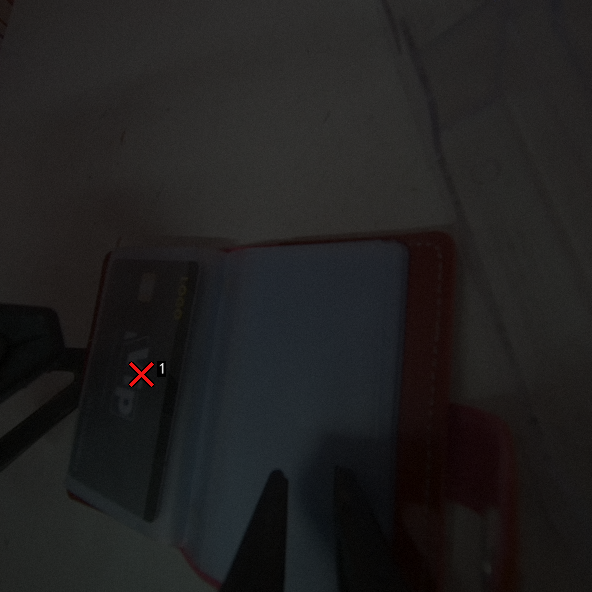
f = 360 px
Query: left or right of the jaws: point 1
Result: left
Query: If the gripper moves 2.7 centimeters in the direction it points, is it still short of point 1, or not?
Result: Yes.
